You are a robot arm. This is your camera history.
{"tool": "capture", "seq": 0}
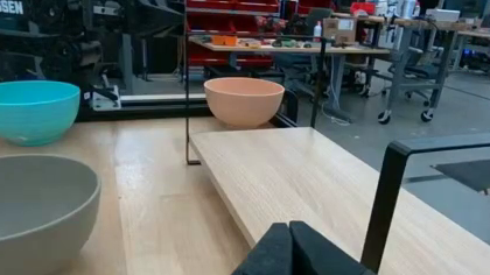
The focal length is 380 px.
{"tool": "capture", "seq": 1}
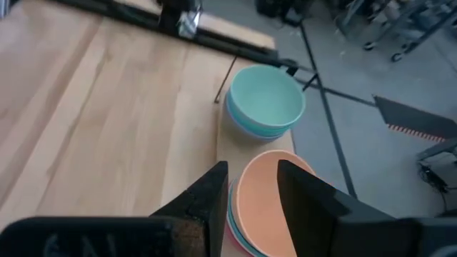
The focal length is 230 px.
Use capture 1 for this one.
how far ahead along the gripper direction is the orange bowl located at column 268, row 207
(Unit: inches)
7.0
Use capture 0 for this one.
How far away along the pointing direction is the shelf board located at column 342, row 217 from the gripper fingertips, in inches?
8.7
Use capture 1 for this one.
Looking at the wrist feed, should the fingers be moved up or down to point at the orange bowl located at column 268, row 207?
down
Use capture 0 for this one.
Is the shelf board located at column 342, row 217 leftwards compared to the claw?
No.
